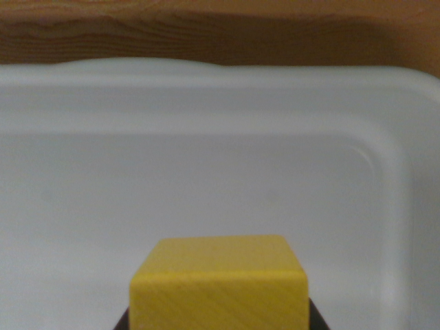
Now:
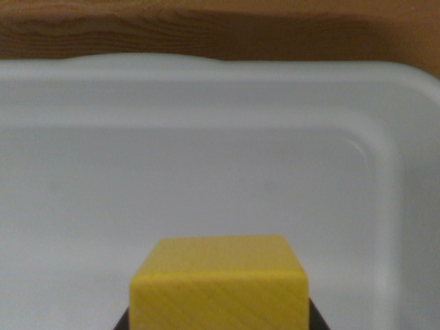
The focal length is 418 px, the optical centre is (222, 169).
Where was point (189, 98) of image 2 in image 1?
[188, 104]
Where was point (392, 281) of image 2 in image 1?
[399, 294]
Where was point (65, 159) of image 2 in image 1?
[59, 167]
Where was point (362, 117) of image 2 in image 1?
[369, 124]
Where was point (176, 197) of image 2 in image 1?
[174, 207]
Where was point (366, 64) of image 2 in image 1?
[374, 70]
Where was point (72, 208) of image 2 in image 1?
[66, 218]
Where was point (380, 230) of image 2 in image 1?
[387, 241]
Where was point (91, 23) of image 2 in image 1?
[85, 25]
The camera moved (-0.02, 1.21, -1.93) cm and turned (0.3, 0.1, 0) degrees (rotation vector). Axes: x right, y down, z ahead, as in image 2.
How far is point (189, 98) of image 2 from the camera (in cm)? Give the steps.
Same point in image 1: (188, 104)
Lens distortion: small
With the camera's turn undone = (188, 104) rotated by (-0.3, -0.1, 0) degrees = (187, 106)
Shift in y = 106 - 98 = 8 px, too small to triangulate
Estimated depth ≈ 47.5 cm
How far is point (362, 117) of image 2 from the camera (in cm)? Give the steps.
Same point in image 1: (369, 124)
Lens distortion: small
With the camera's turn undone = (369, 124) rotated by (-0.3, -0.1, 0) degrees = (368, 126)
Shift in y = 126 - 117 = 9 px, too small to triangulate
Estimated depth ≈ 47.5 cm
